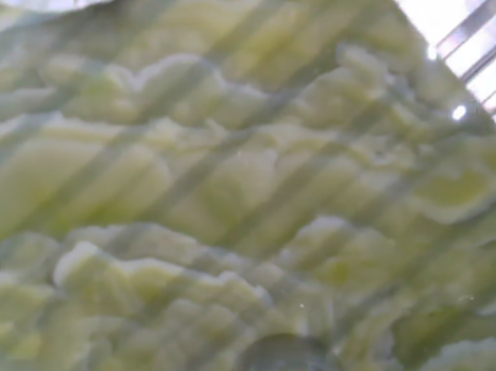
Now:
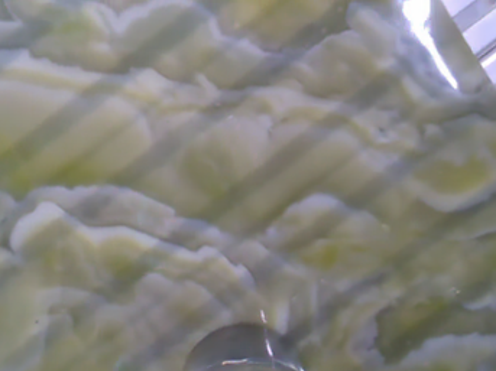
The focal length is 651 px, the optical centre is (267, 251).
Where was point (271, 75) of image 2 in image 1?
[273, 112]
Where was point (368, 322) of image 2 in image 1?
[384, 333]
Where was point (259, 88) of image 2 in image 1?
[263, 126]
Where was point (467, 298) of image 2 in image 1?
[479, 304]
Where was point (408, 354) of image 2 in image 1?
[426, 362]
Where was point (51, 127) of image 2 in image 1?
[83, 175]
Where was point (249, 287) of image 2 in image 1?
[269, 306]
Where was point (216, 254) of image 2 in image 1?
[236, 278]
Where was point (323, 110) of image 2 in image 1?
[322, 140]
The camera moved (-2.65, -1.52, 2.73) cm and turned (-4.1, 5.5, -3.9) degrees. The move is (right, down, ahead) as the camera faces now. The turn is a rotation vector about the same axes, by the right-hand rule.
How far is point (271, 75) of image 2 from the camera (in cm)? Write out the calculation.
Same point in image 1: (273, 112)
Lens distortion: small
Without the rotation = (273, 112) rotated by (4.1, -5.5, 3.9) degrees = (221, 61)
Shift in x = 221 - 271 = -50 px
Pixels from centre = 221 - 267 = -46 px
Depth = (focal length * move right - pixels from centre * move ahead) / shift = (651 * (-2.65) - (-46) * 2.73) / (-50) = (-1725.15 - (-125.58)) / (-50) = -1599.57 / (-50) = 32.0 cm
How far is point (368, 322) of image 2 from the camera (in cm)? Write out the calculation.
Same point in image 1: (384, 333)
Lens distortion: small
Without the rotation = (384, 333) rotated by (4.1, -5.5, 3.9) degrees = (316, 291)
Shift in x = 316 - 368 = -52 px
Pixels from centre = 316 - 267 = 49 px
Depth = (focal length * move right - pixels from centre * move ahead) / shift = (651 * (-2.65) - 49 * 2.73) / (-52) = (-1725.15 - 133.77) / (-52) = -1858.92 / (-52) = 35.7 cm
